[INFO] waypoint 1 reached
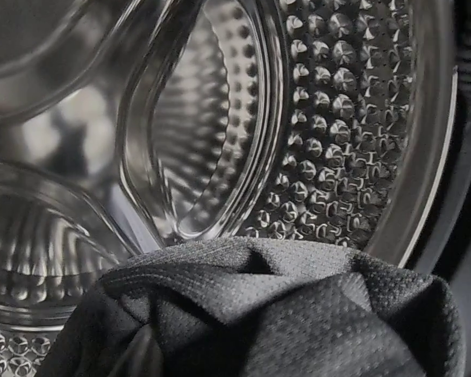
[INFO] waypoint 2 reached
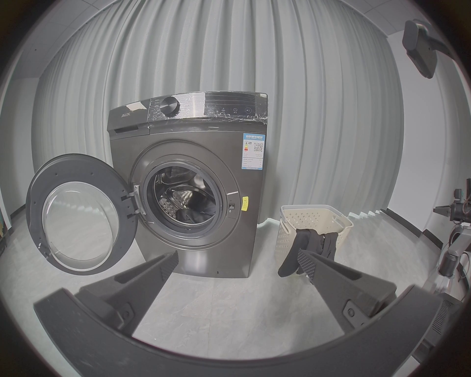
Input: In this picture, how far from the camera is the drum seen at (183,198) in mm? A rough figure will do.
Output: 772 mm
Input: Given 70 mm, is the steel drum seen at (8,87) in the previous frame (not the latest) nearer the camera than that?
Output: nope
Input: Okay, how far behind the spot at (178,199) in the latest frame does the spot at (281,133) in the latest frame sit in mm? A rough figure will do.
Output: 157 mm
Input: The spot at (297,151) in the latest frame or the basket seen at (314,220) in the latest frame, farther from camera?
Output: the spot at (297,151) in the latest frame
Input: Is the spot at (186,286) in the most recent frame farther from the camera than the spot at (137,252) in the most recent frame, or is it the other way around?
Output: the spot at (137,252) in the most recent frame
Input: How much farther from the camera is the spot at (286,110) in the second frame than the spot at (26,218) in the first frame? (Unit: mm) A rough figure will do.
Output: 630 mm
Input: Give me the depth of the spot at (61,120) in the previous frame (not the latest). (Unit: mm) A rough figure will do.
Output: 204 mm
